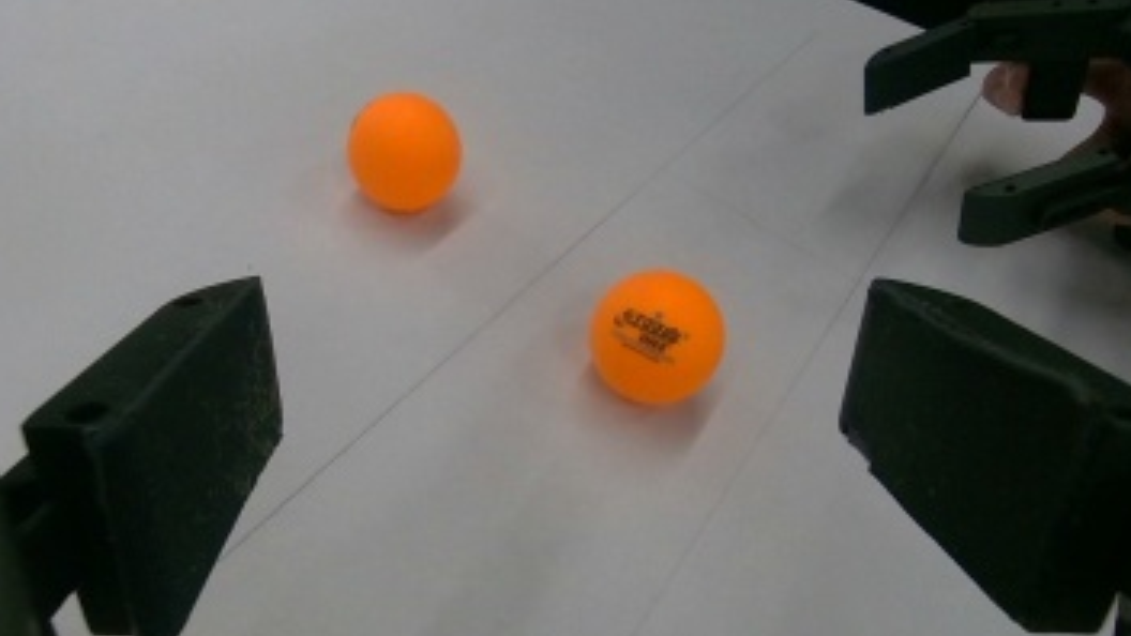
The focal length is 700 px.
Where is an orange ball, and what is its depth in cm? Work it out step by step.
Location: (406, 139)
Edge pixels: (404, 94), (404, 210)
Span in the image = 210 - 94 = 116 px
Real span ≈ 3.8 cm
Distance from the camera = focal length × real span / span in the image = 700 × 3.8 / 116 = 22.9 cm
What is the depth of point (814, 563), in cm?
19.6
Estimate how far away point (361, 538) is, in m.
0.180
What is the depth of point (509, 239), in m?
0.258
